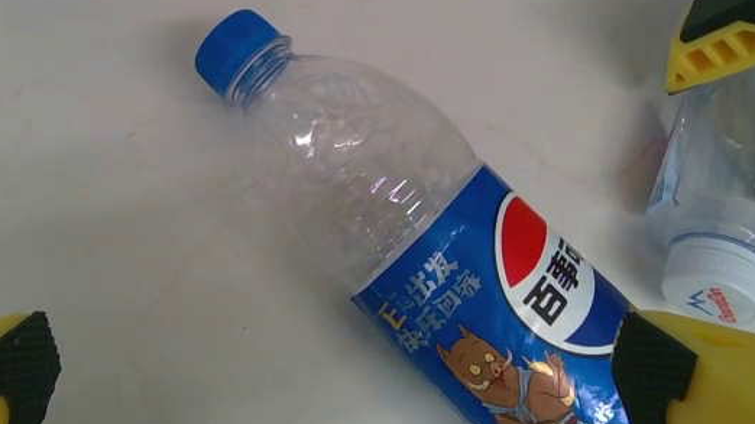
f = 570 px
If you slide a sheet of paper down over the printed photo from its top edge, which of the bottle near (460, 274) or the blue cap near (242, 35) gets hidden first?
The blue cap.
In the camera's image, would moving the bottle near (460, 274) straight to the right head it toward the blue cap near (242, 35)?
No.
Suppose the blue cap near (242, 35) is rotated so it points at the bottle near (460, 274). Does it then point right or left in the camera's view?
Right.
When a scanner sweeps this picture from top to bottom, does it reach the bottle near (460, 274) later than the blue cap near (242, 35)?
Yes.
